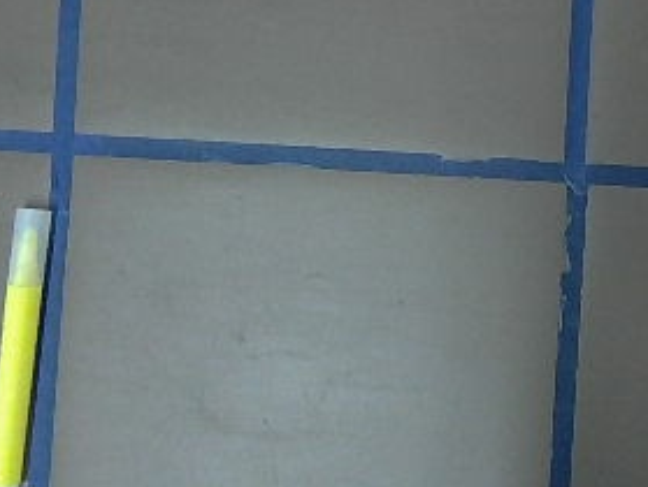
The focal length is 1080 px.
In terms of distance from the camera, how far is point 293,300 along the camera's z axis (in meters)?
0.510

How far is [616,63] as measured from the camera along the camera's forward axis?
1.581 ft

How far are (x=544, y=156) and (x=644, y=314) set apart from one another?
87 millimetres

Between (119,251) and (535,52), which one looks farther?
(119,251)

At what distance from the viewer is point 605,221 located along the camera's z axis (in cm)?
48.7

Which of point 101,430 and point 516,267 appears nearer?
point 516,267

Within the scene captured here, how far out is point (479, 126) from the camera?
49.3 centimetres

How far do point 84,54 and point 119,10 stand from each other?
2.6 centimetres

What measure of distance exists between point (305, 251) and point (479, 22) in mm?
134

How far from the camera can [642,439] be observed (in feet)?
1.608

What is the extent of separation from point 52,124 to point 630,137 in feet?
0.880

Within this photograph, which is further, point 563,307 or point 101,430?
point 101,430

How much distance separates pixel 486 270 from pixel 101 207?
0.181 m

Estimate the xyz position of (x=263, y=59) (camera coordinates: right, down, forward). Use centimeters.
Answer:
(-2.8, -8.6, 50.6)

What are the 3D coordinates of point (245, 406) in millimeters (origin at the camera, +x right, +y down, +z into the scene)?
(-35, 75, 516)

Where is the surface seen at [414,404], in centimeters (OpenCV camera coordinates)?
(4.2, 7.4, 50.4)

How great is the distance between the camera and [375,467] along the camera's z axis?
509 millimetres

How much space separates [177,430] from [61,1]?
0.677 feet

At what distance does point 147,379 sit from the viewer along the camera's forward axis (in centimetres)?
52.2

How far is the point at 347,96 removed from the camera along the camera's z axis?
501 mm

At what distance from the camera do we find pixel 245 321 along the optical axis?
51.4 cm
